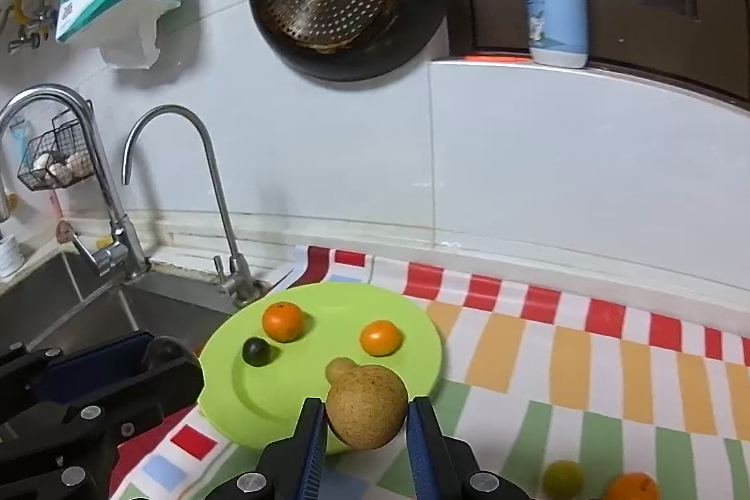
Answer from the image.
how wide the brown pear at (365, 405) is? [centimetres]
That'd be about 2.6 centimetres.
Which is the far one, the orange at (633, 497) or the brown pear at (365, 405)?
The orange is further away.
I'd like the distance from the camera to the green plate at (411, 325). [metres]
0.363 metres, roughly.
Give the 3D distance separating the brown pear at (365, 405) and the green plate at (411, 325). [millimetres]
Somewhere around 253 millimetres.
